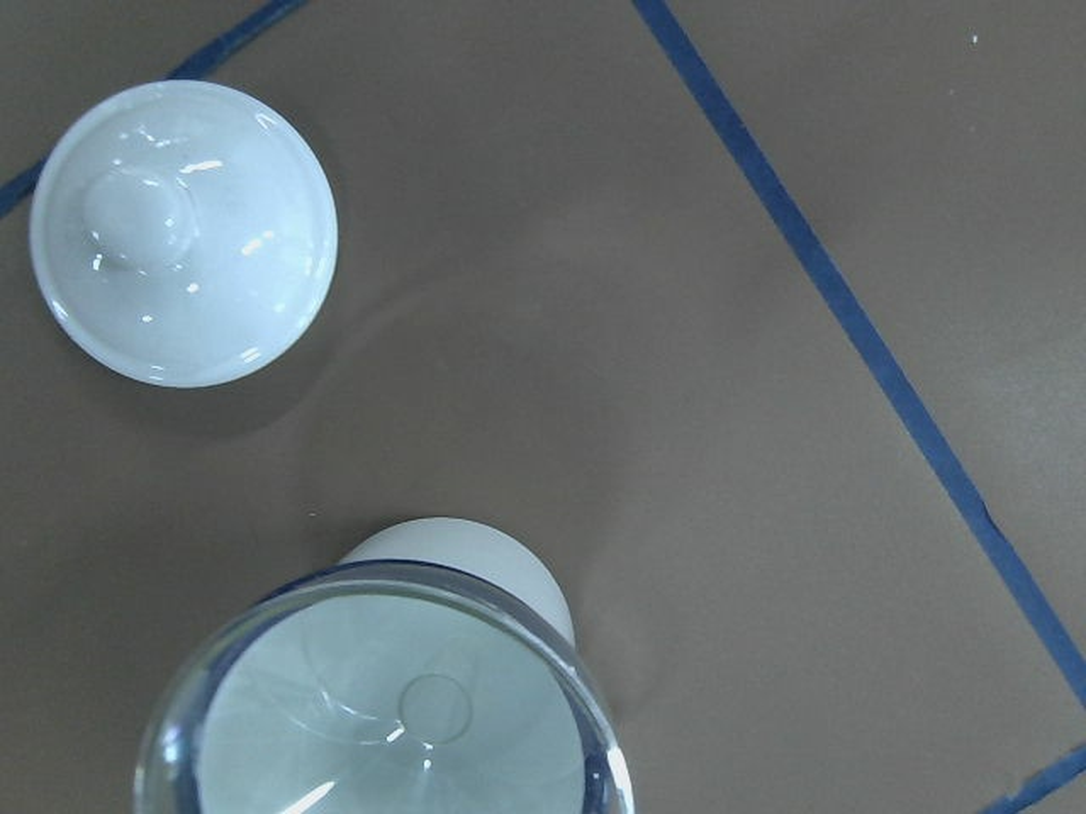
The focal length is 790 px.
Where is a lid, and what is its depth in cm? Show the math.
Pixel: (182, 216)
Edges: (31, 234), (336, 234)
Size in pixels = 336 − 31 = 305 px
Real size ≈ 10.1 cm
Depth = focal length × real size ÷ size in pixels = 790 × 10.1 ÷ 305 = 26.2 cm
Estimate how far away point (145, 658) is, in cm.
29.0
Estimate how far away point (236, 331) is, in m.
0.266
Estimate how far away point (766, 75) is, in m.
0.282
